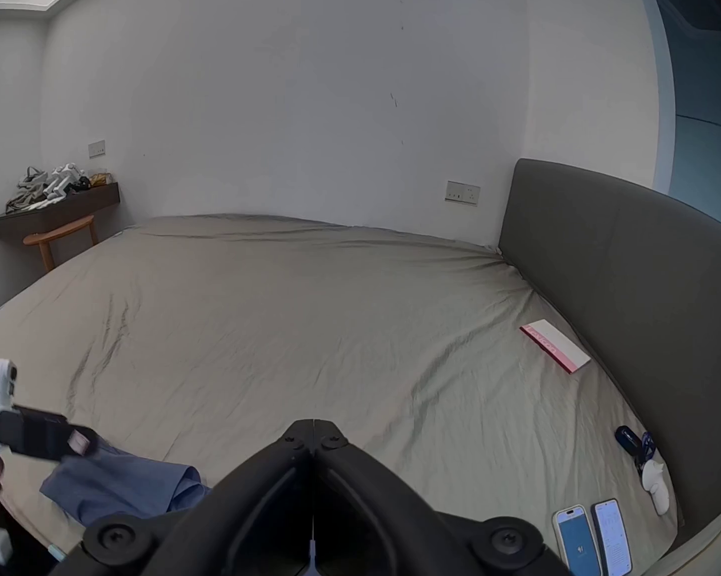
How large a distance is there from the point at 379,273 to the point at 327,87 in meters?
0.918

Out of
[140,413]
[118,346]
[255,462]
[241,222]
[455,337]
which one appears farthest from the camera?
[241,222]

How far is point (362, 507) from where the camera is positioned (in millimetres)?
58

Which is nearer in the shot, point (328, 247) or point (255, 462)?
point (255, 462)

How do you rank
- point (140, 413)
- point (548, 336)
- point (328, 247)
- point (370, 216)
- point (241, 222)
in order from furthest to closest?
point (370, 216) > point (241, 222) > point (328, 247) > point (548, 336) > point (140, 413)

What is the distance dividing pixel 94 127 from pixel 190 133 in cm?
80.3

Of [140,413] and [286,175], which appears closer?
[140,413]

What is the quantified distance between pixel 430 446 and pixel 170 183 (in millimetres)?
1694

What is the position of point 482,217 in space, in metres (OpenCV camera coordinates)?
(0.647, -0.367, 1.388)

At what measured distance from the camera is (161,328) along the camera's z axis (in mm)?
544

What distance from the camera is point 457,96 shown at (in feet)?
3.662

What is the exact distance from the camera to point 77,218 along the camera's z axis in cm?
96.4

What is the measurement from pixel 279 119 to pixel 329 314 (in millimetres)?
1038

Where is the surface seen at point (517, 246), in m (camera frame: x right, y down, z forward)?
(0.736, -0.196, 1.203)

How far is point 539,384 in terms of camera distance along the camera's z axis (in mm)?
554

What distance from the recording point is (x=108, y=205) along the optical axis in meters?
1.193

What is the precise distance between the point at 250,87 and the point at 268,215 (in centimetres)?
67.5

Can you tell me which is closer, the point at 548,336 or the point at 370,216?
the point at 548,336

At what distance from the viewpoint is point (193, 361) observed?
48.0cm

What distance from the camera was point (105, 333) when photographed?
1.574ft

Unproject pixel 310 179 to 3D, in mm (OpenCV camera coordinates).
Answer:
(-232, -531, 1310)

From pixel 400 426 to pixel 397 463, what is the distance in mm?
70

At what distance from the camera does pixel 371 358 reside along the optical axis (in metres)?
0.574
